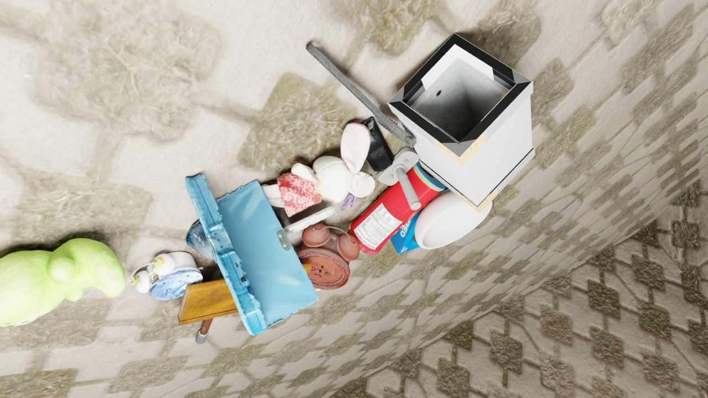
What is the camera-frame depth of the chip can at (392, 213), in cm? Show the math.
Edge pixels: (360, 249), (436, 179)
Physical span across the line of sight ≈ 21.3 cm
Span in the image = √((436 − 360)² + (249 − 179)²) = 103 px
Focal length ≈ 510 px
Distance = focal length × physical span ÷ span in the image = 510 × 21.3 ÷ 103 = 105.5 cm
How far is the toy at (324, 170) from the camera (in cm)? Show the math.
Edge pixels: (268, 202), (368, 129)
Physical span across the line of sight ≈ 20.2 cm
Span in the image = √((368 − 268)² + (202 − 129)²) = 124 px
Distance = focal length × physical span ÷ span in the image = 510 × 20.2 ÷ 124 = 83.1 cm
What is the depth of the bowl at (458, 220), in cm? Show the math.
Edge pixels: (426, 249), (490, 201)
Physical span across the line of sight ≈ 16.7 cm
Span in the image = √((490 − 426)² + (249 − 201)²) = 80 px
Distance = focal length × physical span ÷ span in the image = 510 × 16.7 ÷ 80 = 106.5 cm
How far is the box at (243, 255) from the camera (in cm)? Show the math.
Edge pixels: (195, 174), (265, 330)
Physical span across the line of sight ≈ 24.2 cm
Span in the image = √((265 − 195)² + (330 − 174)²) = 171 px
Distance = focal length × physical span ÷ span in the image = 510 × 24.2 ÷ 171 = 72.2 cm
